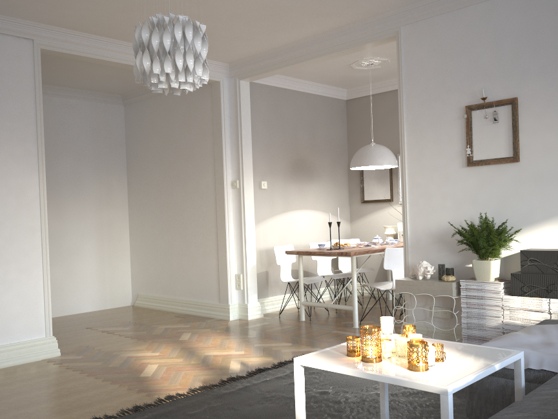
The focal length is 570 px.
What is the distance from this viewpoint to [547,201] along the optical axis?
4107 millimetres

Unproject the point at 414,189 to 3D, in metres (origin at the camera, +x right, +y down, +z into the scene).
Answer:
(1.13, -0.17, 4.82)

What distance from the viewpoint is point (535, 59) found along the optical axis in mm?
4153

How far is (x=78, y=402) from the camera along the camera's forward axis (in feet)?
11.6

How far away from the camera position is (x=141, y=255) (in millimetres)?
7437

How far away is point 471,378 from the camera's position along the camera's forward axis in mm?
2101

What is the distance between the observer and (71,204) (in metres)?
7.04

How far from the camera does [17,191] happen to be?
463cm

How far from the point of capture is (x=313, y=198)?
7.35 meters

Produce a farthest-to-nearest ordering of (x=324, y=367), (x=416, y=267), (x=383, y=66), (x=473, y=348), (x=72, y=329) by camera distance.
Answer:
(x=383, y=66)
(x=72, y=329)
(x=416, y=267)
(x=473, y=348)
(x=324, y=367)

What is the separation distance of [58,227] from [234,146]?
96.4 inches

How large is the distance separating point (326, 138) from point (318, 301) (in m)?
2.17

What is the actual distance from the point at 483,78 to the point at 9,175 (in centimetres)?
380

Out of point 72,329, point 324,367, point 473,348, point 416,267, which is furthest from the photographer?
point 72,329

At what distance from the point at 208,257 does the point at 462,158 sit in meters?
3.11

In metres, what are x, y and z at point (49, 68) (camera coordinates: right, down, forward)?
(-2.46, -1.50, 6.11)

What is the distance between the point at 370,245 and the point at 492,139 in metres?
2.41

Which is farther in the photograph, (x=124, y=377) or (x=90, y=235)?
(x=90, y=235)

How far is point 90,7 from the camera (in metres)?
4.44

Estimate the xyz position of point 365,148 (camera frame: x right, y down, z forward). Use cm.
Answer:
(95, -67, 635)

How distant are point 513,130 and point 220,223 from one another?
3.22m

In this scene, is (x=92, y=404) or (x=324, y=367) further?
(x=92, y=404)

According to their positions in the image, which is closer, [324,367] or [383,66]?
[324,367]
